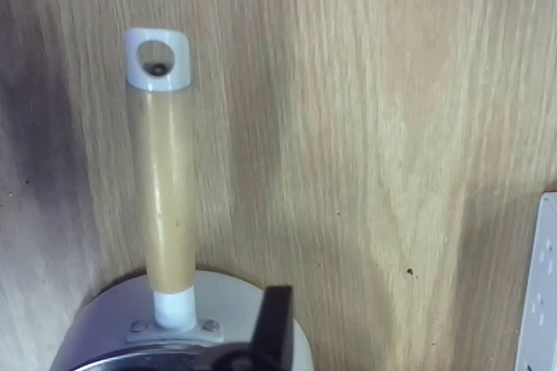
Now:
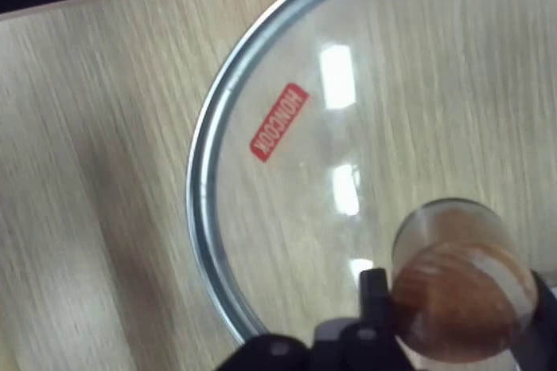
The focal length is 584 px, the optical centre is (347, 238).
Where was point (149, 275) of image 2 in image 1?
[259, 125]
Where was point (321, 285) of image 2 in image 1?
[399, 158]
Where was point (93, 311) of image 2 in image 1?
[204, 150]
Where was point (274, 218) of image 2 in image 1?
[374, 94]
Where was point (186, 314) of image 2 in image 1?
[283, 165]
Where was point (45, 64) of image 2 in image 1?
out of view
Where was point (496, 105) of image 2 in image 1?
out of view
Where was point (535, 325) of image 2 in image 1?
on the gripper
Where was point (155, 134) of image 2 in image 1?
[292, 0]
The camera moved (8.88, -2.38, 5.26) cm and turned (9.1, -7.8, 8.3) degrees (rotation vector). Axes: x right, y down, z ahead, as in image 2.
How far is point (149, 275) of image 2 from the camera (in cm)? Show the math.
Match in image 1: (259, 125)
Lens distortion: small
Corrected for the turn = (259, 125) rotated by (-9.1, 7.8, -8.3) degrees = (332, 227)
Shift in x = 332 - 149 = 183 px
Pixels from centre = 332 - 347 = -15 px
Depth = (focal length * move right - pixels from centre * move ahead) / shift = (584 * 8.88 - (-15) * 5.26) / 183 = (5185.92 - (-78.9)) / 183 = 5264.82 / 183 = 28.8 cm
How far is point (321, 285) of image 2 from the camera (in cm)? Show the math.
Match in image 1: (399, 158)
Lens distortion: small
Corrected for the turn = (399, 158) rotated by (-9.1, 7.8, -8.3) degrees = (474, 238)
Shift in x = 474 - 321 = 153 px
Pixels from centre = 474 - 347 = 127 px
Depth = (focal length * move right - pixels from centre * move ahead) / shift = (584 * 8.88 - 127 * 5.26) / 153 = (5185.92 - 668.02) / 153 = 4517.9 / 153 = 29.5 cm
